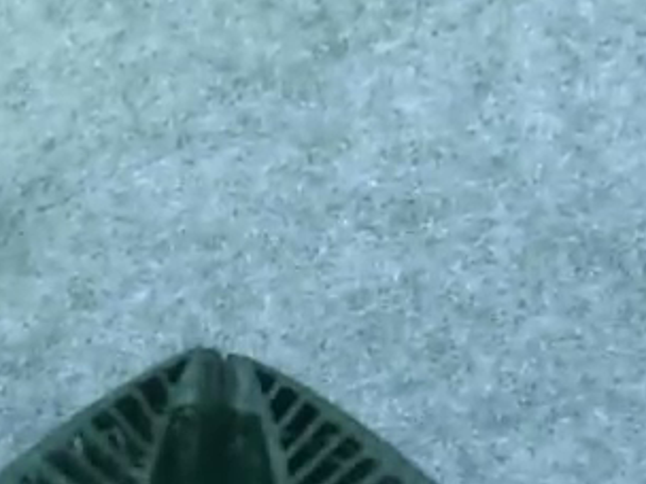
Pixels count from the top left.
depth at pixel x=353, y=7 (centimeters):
20.9
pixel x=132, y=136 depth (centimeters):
20.2
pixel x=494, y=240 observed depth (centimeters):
19.6
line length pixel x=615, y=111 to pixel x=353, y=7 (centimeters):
6.0
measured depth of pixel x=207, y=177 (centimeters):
19.9
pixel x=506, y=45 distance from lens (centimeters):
20.6
